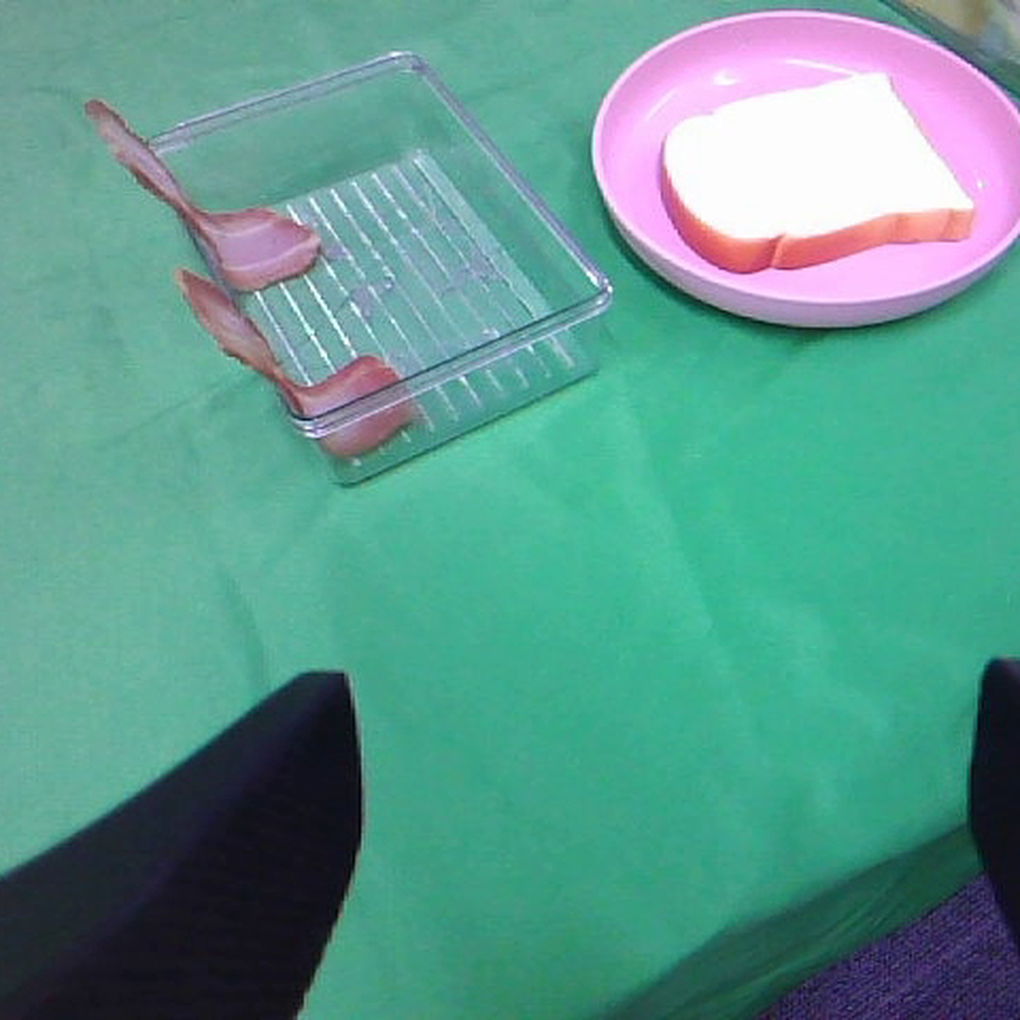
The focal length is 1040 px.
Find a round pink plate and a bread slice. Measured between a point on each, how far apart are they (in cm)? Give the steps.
Round pink plate: pixel (712, 64), depth ≈ 55.2 cm
Bread slice: pixel (791, 179), depth ≈ 49.0 cm
Offset in the image plane ≈ 8.4 cm
Depth offset = 55.2 - 49.0 = 6.2 cm
Distance = √(offset in the image plane² + depth offset²) = √(8.4² + 6.2²) = 10.4 cm
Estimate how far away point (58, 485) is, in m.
0.416
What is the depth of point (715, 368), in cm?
45.6
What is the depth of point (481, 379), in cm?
41.2
